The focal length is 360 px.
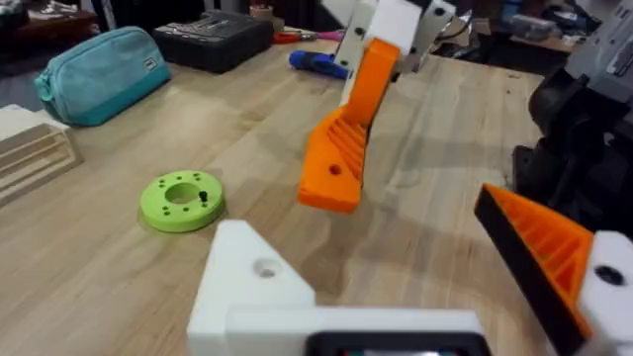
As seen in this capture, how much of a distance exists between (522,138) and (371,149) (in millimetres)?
264

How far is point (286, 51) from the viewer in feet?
2.789

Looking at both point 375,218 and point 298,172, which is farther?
point 298,172

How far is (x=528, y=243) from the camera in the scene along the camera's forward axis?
0.115 m

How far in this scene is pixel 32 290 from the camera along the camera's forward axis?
31.7cm

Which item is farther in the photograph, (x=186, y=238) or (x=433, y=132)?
(x=433, y=132)

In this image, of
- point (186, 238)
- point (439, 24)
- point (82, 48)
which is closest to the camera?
point (439, 24)

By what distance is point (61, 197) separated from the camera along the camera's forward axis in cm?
41.4

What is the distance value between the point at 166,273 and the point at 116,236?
3.07 inches

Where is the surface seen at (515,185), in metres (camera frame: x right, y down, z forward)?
(0.266, 0.005, 0.474)

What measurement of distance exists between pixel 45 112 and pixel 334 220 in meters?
0.457

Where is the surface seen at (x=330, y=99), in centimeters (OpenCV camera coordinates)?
(3.2, -15.1, 66.4)

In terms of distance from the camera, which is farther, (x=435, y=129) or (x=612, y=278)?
(x=435, y=129)

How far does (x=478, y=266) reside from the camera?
1.218 feet

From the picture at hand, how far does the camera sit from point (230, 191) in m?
0.440

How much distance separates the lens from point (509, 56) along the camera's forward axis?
1.526 metres

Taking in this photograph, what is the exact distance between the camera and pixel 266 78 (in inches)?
28.38

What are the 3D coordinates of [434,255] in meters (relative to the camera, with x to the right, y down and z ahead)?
(0.127, 0.078, 0.378)

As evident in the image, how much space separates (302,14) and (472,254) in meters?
1.570

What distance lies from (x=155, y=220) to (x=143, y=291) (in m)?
0.076

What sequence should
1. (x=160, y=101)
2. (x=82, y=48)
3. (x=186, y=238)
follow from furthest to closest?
(x=160, y=101) > (x=82, y=48) > (x=186, y=238)

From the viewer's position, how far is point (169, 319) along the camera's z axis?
0.303 metres

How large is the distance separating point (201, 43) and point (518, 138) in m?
0.595
